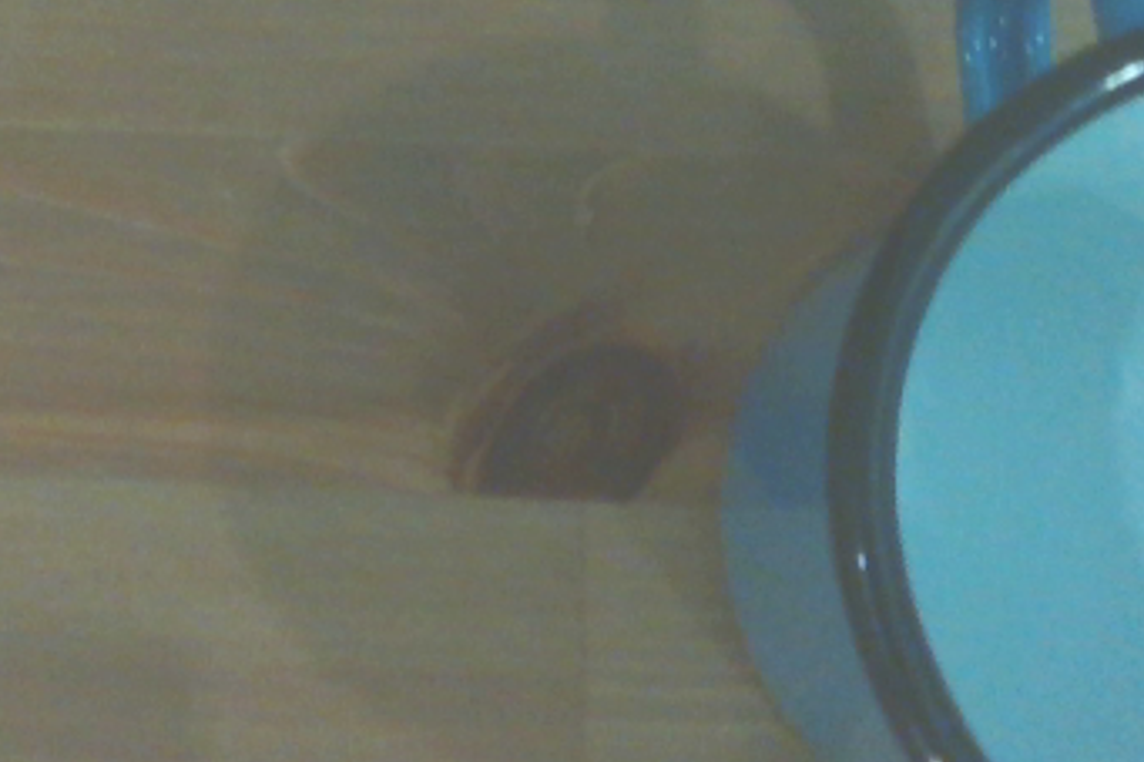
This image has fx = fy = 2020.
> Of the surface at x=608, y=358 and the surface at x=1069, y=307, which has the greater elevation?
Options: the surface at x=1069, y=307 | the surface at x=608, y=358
the surface at x=1069, y=307
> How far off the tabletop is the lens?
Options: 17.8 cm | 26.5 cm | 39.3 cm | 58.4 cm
26.5 cm
